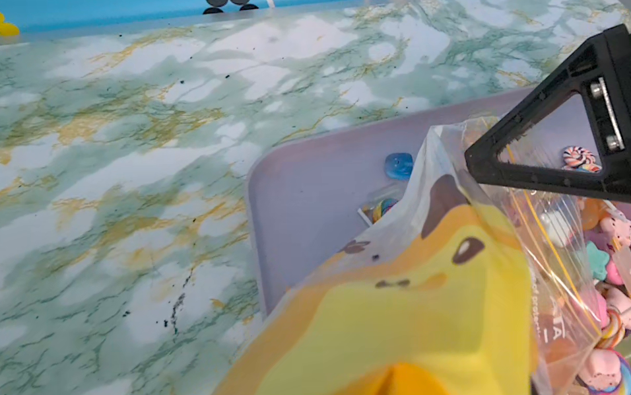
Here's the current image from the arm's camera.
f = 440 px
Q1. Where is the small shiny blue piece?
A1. It's on the pale purple tray, next to the plastic bag.

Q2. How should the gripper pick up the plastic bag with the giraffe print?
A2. Gently, by an edge, without tearing it.

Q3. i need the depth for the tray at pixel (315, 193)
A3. 35.3 centimeters

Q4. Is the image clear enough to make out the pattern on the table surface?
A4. Yes, the lighting is bright and the marbled pattern is easy to make out.

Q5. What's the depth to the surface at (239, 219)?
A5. 35.0 centimeters

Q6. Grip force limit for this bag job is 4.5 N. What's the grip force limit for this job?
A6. 4.5 N

